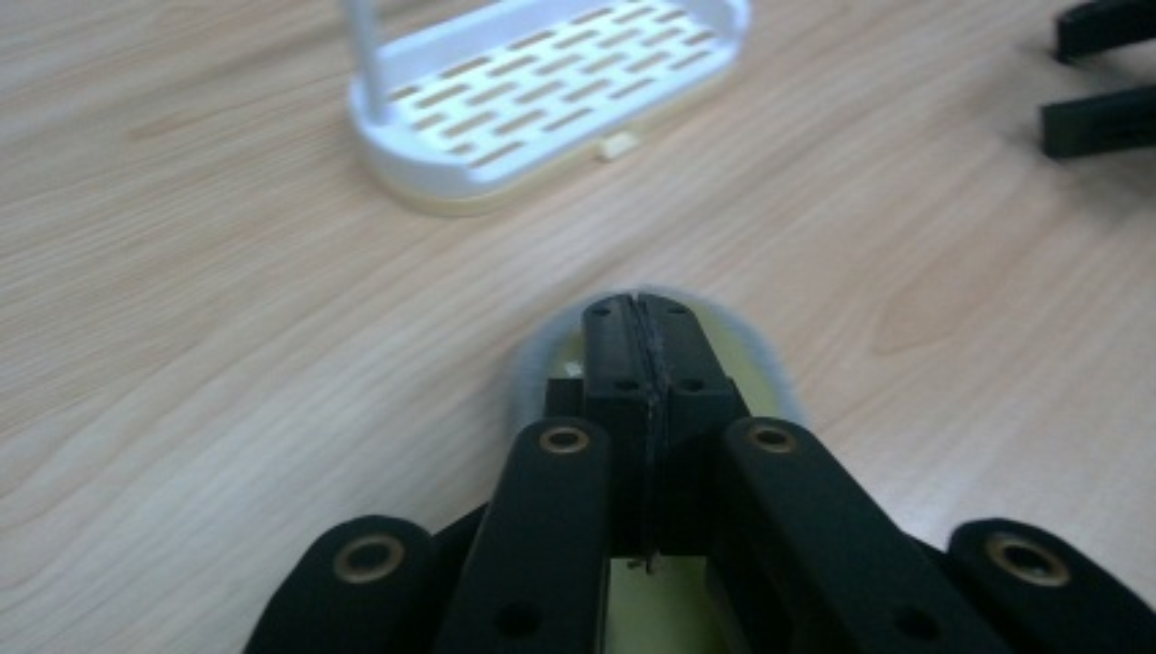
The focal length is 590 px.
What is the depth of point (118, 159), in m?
0.212
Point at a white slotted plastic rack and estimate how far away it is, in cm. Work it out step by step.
Pixel: (527, 88)
Edges: (353, 106), (677, 106)
Size in the image = 677 - 353 = 324 px
Actual size ≈ 12.3 cm
Distance = focal length × actual size / size in the image = 590 × 12.3 / 324 = 22.4 cm
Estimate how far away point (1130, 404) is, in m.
0.199
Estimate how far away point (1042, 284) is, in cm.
22.0
